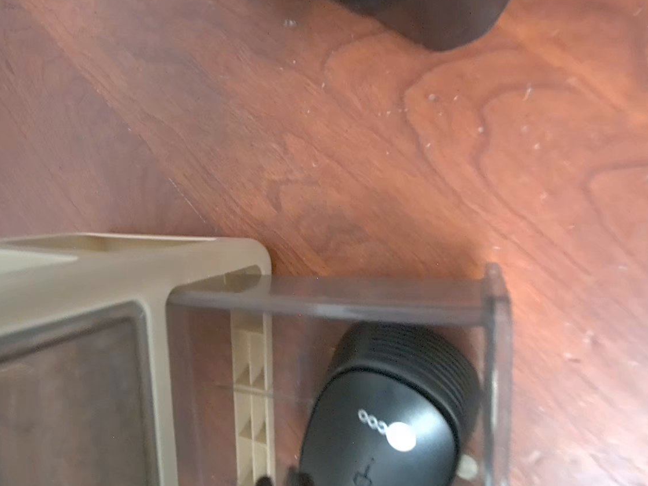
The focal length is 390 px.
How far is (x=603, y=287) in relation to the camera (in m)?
0.157

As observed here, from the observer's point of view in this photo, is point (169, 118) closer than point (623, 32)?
No

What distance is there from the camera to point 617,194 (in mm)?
153

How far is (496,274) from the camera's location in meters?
0.169

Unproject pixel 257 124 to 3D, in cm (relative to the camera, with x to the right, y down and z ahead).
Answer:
(-3.6, -5.8, 20.8)

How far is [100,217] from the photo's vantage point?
10.49 inches

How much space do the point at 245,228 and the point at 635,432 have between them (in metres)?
0.189

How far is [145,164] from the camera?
24.3 centimetres

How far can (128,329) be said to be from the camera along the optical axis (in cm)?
12.1

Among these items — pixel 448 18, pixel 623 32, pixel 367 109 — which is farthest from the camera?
pixel 367 109

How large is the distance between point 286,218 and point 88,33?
0.188m

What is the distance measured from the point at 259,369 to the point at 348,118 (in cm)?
13.6

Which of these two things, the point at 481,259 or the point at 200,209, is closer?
the point at 481,259

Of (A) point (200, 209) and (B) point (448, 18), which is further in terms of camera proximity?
(A) point (200, 209)

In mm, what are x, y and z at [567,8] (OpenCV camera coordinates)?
(85, -78, 153)

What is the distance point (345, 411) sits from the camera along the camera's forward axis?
14.7 centimetres

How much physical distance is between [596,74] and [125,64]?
0.807 ft

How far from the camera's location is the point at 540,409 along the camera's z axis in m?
0.169

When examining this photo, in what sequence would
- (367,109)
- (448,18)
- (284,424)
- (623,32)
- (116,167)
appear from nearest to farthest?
(448,18) < (623,32) < (367,109) < (284,424) < (116,167)

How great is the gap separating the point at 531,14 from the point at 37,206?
1.135 feet

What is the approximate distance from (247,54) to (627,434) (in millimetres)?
230

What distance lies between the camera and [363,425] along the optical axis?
14.3 cm

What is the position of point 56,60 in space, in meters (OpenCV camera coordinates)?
(-0.194, -0.123, 0.270)
